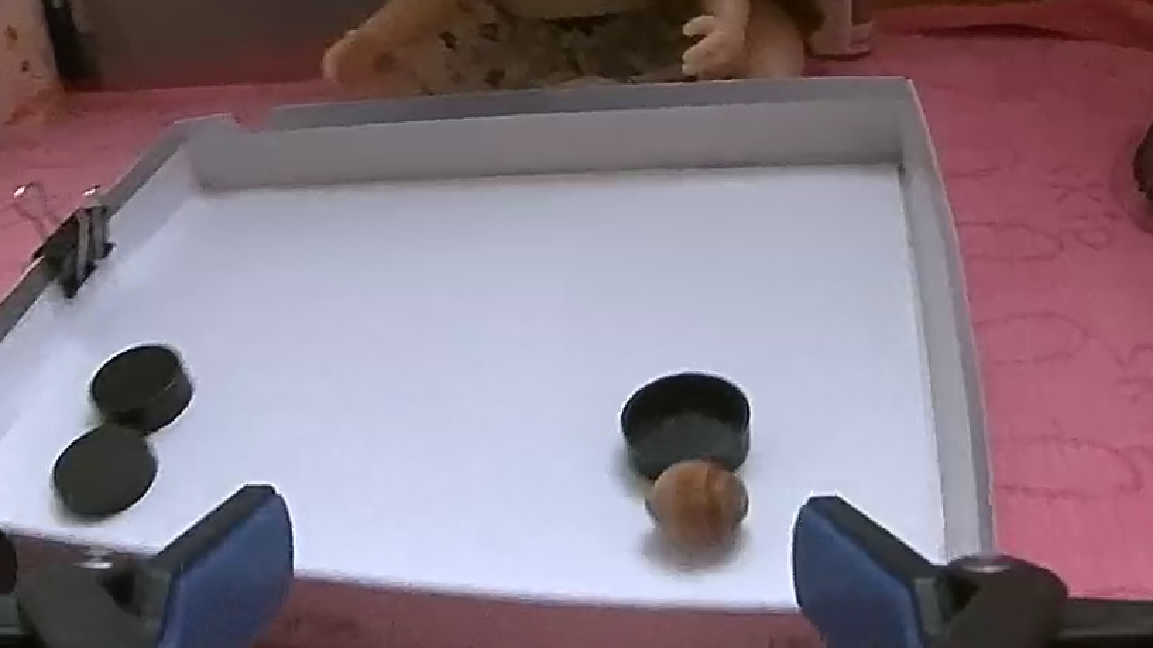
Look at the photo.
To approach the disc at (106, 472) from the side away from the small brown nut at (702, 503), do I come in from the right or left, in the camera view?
Left.
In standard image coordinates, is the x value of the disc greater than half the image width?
No.
